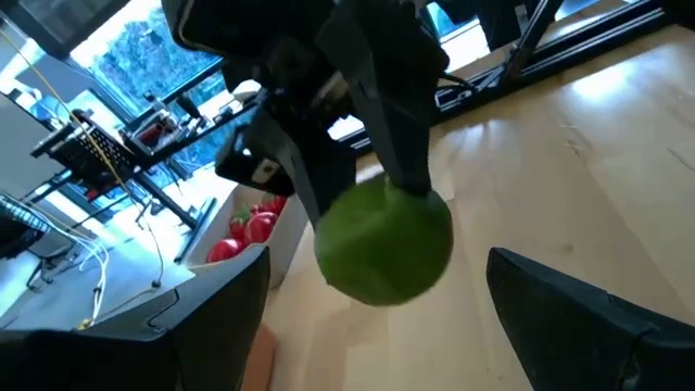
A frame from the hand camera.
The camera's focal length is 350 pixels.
With axes x forward, y left, z up, give the vector in centimeters that goes from the camera to the green lime. -> (11.2, -1.1, -1.0)
